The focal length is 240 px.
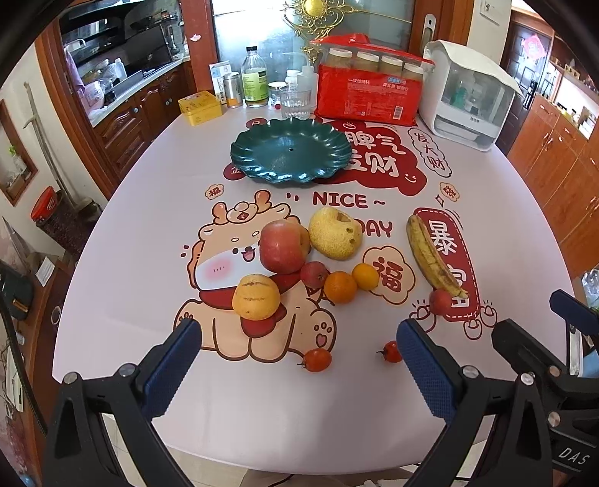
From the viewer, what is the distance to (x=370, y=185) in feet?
1.341

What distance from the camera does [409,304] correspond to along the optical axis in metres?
0.283

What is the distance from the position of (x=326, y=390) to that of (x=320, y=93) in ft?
2.000

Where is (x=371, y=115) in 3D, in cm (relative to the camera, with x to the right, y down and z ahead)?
(19.1, -33.9, 53.8)

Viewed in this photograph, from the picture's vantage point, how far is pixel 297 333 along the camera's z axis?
264 mm

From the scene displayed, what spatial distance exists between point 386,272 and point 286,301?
0.470ft

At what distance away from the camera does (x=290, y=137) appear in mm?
485

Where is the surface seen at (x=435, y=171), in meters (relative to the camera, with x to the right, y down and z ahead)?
(0.305, -0.165, 0.450)

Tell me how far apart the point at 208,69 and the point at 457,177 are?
782 mm

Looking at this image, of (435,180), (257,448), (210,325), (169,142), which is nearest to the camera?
(257,448)

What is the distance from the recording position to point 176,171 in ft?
1.440

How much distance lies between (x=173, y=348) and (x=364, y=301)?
251 mm

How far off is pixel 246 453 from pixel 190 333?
21.2 centimetres

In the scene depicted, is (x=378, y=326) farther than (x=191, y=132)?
No

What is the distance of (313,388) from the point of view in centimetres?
22.8

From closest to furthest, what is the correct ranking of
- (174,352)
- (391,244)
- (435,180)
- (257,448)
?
(174,352)
(257,448)
(391,244)
(435,180)

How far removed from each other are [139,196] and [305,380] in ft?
1.490

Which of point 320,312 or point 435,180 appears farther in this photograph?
point 435,180

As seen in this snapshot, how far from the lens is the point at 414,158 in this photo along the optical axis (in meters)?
0.473

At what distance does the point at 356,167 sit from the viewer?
438 mm

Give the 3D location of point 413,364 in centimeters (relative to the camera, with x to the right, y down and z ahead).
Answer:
(5.0, 5.2, 8.5)

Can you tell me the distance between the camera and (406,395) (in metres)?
0.217

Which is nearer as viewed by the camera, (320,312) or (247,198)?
(320,312)
